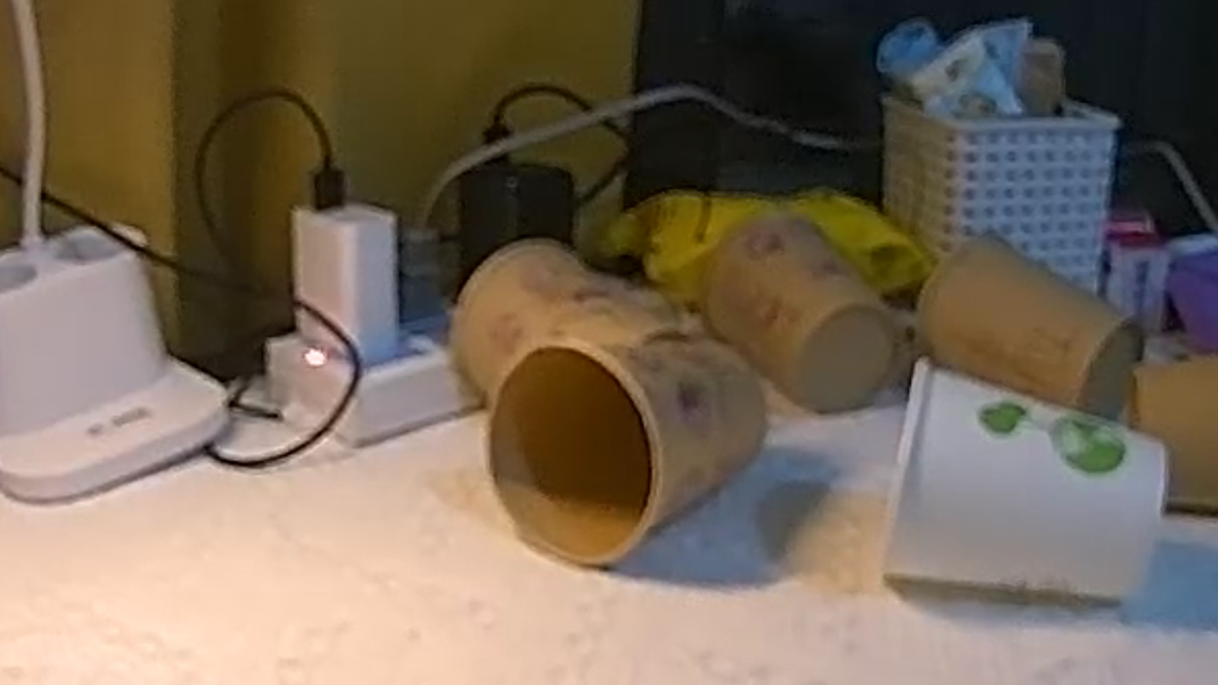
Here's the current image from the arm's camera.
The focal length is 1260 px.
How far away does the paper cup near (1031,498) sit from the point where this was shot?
Roughly 369 mm.

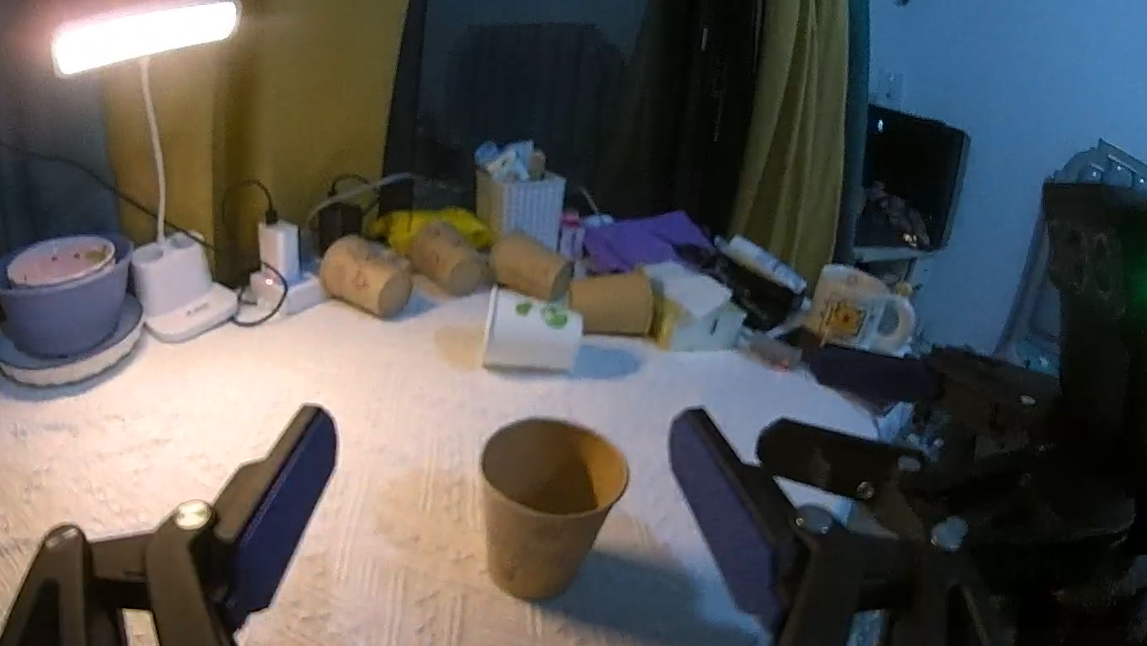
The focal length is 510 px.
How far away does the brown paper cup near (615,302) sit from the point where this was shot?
Roughly 501 mm.

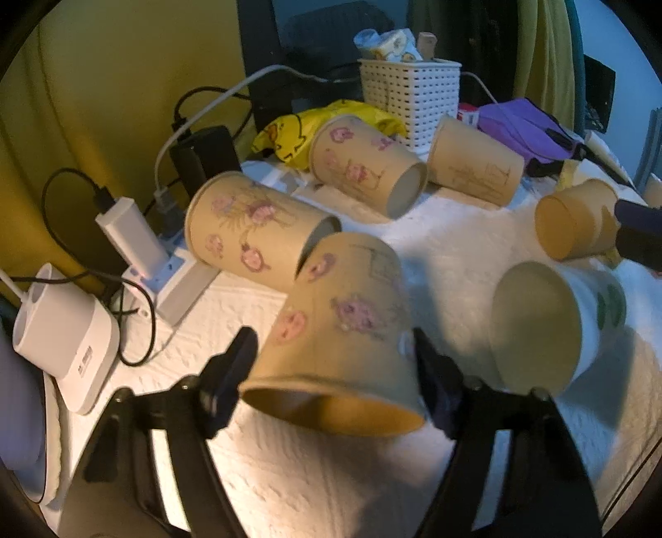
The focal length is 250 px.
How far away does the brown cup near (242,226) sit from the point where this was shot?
Roughly 133 mm.

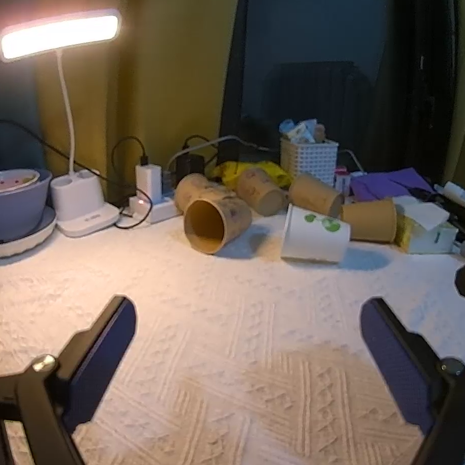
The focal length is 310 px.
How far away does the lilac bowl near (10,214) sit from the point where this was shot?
Roughly 330 mm.

